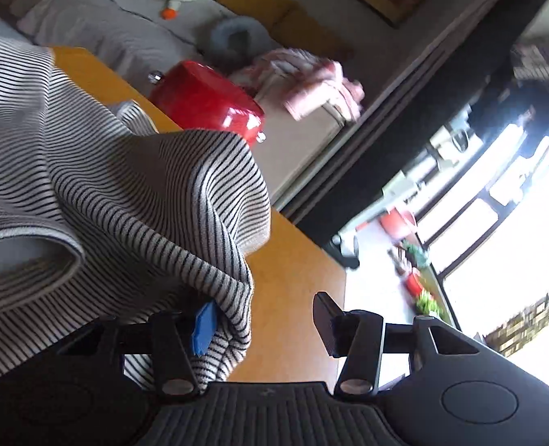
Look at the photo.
Question: What's the camera's distance to point (346, 179) (inches)?
Answer: 53.8

Question: is point (55, 180) more distant from the lens than point (207, 48)
Answer: No

Question: What distance is there between point (350, 332) and point (346, 179) (inches)?
Answer: 52.3

Question: how far away is point (333, 55) from the camera in this shot
Answer in inches.
Answer: 56.6

Question: Point (57, 29) is how far from point (333, 55) (inches)?
Answer: 53.6

Question: Is point (350, 332) or is point (57, 29) the farther one from the camera?
Answer: point (57, 29)

Question: Let me know the depth of point (462, 371). Answer in inches.
Answer: 2.2

